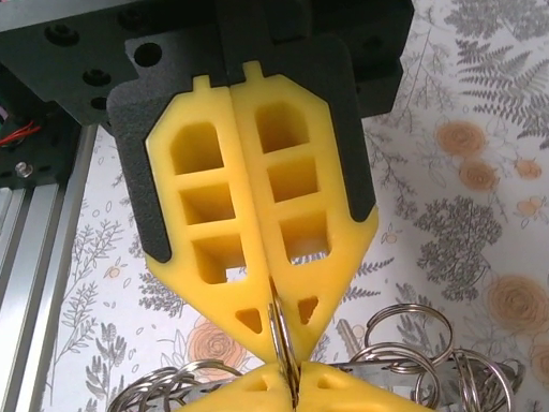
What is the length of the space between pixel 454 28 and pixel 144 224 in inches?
17.59

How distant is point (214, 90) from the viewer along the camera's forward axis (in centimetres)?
9.0

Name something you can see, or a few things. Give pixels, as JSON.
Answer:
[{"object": "grey-brown metal keyring", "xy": [420, 357]}]

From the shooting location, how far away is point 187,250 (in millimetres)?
90

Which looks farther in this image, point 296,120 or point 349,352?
point 349,352

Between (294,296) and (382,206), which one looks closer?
(294,296)

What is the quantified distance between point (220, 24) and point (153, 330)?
235 mm

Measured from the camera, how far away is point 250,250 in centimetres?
8.9

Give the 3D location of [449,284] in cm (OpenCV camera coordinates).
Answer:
(11.7, 5.2, 27.2)

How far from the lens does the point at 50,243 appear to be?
33.6 centimetres

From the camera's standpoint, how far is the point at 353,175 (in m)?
0.089

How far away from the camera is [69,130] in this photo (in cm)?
39.6

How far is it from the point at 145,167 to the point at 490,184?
295 mm

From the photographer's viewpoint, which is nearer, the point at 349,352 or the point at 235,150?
the point at 235,150

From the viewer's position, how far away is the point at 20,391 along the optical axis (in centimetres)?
26.7

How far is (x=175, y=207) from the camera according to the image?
0.090 m

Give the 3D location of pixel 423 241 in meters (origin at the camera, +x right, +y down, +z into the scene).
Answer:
(0.106, 0.026, 0.293)

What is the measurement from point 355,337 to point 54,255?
0.778 feet
